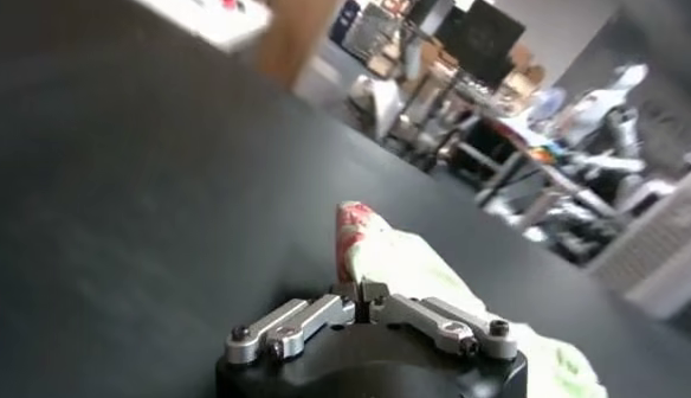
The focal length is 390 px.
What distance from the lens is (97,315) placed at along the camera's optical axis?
181 mm

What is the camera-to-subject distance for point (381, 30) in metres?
5.75

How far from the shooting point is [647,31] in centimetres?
651.3

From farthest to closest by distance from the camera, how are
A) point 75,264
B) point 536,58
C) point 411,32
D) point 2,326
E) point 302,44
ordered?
point 536,58 → point 411,32 → point 302,44 → point 75,264 → point 2,326

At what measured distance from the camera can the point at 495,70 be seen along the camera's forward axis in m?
2.09

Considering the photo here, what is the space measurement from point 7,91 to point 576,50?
8340mm

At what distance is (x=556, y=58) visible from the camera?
696.7cm

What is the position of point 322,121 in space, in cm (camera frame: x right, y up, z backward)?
(-3.3, 11.0, -55.2)

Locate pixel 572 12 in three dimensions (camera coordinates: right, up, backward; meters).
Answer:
(3.896, 3.202, -6.626)

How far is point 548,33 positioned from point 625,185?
591.0cm

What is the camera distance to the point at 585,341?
478 millimetres

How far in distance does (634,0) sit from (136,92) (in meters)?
8.56

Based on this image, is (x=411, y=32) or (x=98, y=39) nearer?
(x=98, y=39)

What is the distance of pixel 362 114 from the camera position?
11.840 ft

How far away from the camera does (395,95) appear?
3.42m

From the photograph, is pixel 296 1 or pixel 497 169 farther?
pixel 497 169

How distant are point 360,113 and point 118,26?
10.751 ft

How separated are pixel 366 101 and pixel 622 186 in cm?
223.9

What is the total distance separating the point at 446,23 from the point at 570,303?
9.257ft

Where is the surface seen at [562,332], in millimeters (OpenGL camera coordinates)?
(257, -158, -461)

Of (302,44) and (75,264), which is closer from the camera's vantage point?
(75,264)

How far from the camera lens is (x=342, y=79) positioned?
14.830 feet

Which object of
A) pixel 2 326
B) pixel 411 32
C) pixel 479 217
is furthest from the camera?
pixel 411 32
